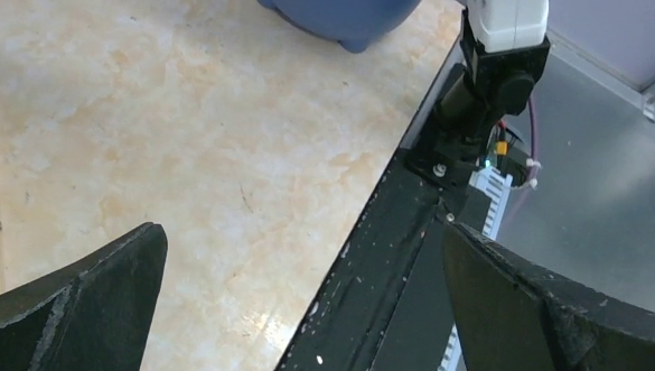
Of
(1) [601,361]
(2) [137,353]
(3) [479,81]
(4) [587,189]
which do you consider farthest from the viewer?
(4) [587,189]

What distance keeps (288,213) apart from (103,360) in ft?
1.089

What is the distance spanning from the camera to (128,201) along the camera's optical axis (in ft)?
1.265

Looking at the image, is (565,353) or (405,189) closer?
(565,353)

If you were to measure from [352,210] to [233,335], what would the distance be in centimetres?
16.1

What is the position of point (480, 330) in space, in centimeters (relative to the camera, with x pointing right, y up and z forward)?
(3.7, -3.5, 11.9)

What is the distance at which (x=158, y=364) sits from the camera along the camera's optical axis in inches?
13.25

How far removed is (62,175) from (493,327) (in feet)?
1.202

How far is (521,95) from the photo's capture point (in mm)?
458

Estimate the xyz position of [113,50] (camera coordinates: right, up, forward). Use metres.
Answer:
(-0.208, 0.130, 0.453)

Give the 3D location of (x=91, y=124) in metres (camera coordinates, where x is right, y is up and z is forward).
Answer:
(-0.206, 0.053, 0.407)

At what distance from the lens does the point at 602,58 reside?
750mm

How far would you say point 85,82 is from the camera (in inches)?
16.72

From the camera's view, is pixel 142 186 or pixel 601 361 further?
pixel 142 186

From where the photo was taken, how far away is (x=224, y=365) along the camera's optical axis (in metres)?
0.352

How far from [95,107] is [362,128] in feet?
0.865

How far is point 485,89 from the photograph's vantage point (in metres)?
0.462

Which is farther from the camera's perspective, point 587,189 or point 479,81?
point 587,189

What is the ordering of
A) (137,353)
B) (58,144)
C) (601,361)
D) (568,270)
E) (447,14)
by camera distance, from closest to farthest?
(601,361) < (137,353) < (58,144) < (568,270) < (447,14)

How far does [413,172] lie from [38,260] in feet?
1.144

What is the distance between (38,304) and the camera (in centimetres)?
8.2

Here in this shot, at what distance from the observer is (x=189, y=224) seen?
39.6 cm

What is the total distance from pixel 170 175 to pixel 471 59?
29.2cm
